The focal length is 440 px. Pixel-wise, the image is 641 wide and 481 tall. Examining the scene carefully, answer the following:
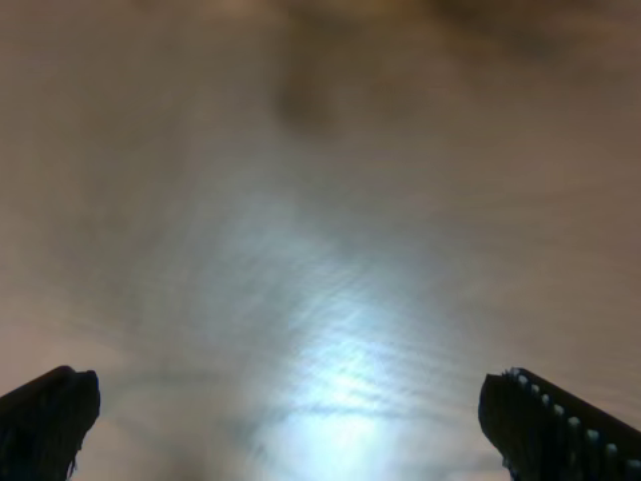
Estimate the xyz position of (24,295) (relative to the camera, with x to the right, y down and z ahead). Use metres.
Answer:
(-0.166, 0.031, 0.231)

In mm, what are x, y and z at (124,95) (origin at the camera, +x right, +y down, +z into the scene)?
(-91, -67, 195)

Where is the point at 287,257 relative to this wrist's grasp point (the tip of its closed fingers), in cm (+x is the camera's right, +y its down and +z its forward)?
(-0.9, -2.6, 11.8)

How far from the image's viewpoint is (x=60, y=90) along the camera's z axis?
197 millimetres

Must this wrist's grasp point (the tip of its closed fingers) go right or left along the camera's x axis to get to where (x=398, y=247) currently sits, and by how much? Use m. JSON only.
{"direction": "right", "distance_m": 0.044}

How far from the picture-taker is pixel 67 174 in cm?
20.8

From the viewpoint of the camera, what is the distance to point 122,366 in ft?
0.786

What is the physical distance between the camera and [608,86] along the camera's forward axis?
0.183 m

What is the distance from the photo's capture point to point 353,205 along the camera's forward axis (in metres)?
0.204

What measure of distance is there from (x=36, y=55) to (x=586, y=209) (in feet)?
0.853

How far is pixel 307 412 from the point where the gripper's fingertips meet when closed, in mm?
157

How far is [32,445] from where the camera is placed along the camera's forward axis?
0.077 metres

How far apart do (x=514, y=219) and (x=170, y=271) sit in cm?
16.8

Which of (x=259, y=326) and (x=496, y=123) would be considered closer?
(x=496, y=123)

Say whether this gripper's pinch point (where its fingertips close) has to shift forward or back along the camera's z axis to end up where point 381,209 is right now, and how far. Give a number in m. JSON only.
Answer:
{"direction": "forward", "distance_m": 0.109}

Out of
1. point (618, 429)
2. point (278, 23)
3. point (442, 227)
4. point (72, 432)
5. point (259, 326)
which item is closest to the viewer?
point (618, 429)

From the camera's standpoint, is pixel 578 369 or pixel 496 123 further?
pixel 578 369

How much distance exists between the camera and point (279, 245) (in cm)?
21.2

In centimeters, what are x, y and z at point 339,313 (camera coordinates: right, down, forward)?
(0.9, 3.7, 22.1)

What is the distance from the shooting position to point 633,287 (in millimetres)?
207

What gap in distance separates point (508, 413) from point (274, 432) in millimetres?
177

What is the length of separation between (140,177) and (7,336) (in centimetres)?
13.3

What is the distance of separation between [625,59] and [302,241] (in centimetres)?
15.2

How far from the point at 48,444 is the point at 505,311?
0.639ft

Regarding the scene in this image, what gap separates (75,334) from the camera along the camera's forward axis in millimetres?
235

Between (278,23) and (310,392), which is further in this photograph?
(310,392)

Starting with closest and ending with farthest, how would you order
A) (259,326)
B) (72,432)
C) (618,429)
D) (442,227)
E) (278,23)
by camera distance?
1. (618,429)
2. (72,432)
3. (278,23)
4. (442,227)
5. (259,326)
